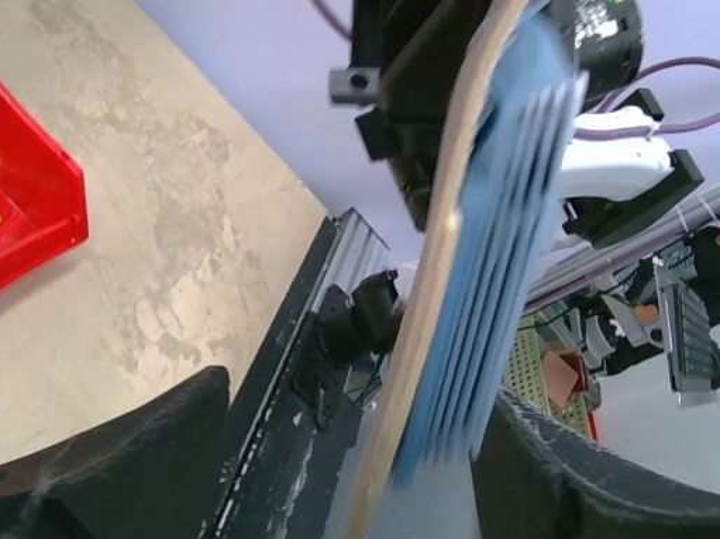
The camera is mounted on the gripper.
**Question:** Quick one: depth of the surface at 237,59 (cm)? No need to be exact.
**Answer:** approximately 82 cm

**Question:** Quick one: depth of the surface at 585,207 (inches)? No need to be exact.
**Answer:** approximately 19 in

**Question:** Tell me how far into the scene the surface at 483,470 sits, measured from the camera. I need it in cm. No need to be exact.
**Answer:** approximately 12 cm

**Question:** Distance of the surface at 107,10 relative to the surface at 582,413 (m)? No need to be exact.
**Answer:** approximately 1.06 m

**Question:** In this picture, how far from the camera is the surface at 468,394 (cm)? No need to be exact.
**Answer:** approximately 8 cm

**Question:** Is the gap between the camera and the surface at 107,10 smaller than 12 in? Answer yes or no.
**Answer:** no

